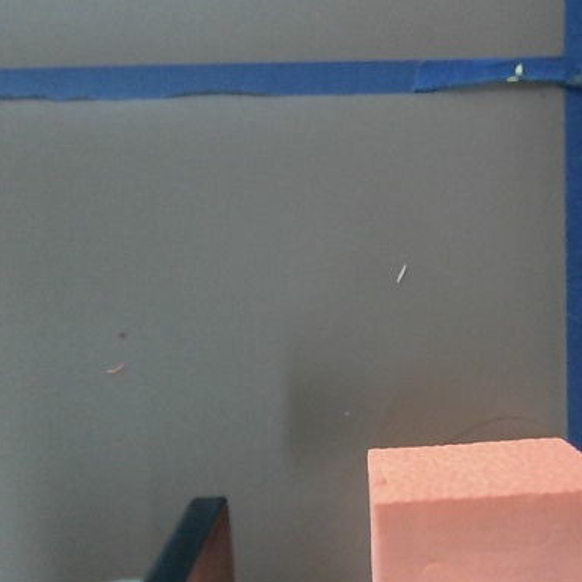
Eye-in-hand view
In the photo, the orange block is found to the right of the gripper.
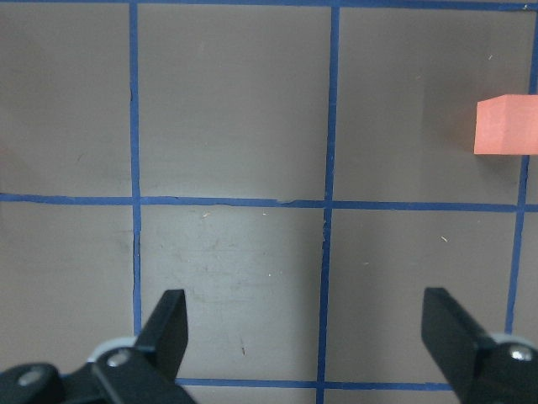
In the photo, the orange block is found to the right of the gripper.
